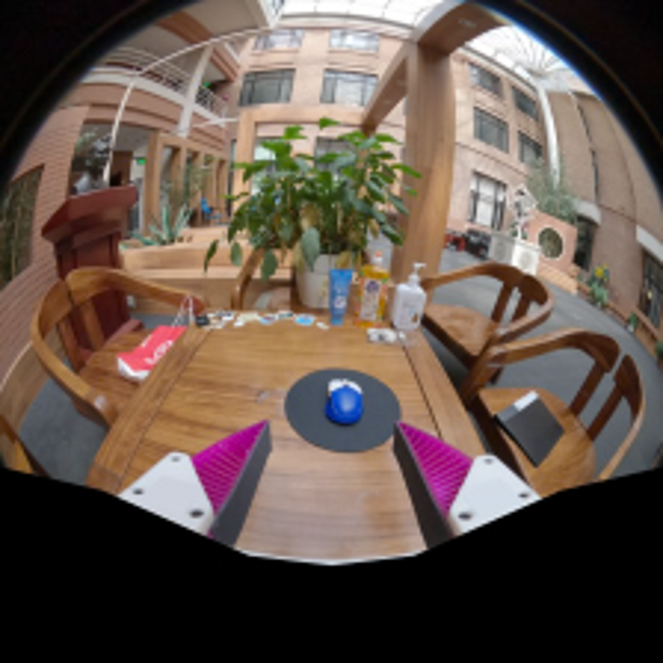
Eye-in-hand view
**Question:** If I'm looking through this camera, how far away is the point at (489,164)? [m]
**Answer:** 4.995 m

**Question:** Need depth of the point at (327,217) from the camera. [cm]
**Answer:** 110.4 cm

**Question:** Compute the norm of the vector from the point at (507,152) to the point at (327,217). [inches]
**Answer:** 307.9 in

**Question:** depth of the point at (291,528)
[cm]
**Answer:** 25.2 cm

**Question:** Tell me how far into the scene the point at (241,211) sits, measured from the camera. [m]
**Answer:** 1.091 m

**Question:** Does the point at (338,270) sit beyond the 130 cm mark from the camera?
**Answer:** no

